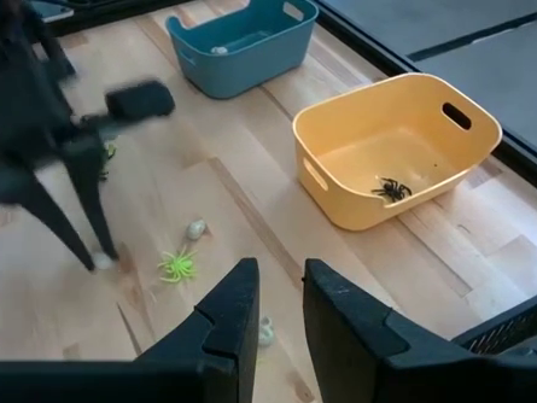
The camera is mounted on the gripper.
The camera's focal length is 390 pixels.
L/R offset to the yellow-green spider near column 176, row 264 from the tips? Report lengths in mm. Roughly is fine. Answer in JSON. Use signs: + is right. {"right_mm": -68}
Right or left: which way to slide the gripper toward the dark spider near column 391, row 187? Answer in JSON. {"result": "right"}
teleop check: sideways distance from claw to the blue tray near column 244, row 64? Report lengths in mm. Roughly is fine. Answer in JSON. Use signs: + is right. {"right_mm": -18}
